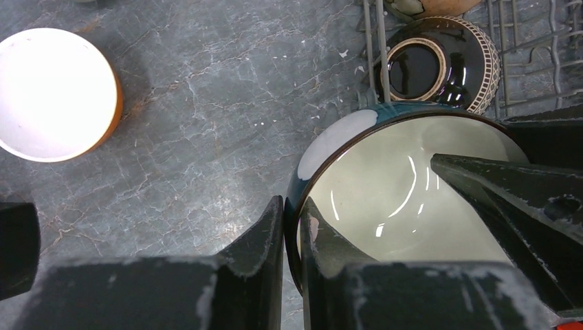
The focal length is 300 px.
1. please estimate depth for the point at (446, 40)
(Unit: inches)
9.1 in.
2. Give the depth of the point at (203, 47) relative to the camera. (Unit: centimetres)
I'd estimate 31.9 cm.
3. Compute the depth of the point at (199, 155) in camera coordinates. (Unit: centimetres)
I'd say 31.8 cm.
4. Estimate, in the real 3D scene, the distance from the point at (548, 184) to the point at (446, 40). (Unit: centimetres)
Looks like 17.9 cm.
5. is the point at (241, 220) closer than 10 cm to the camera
no
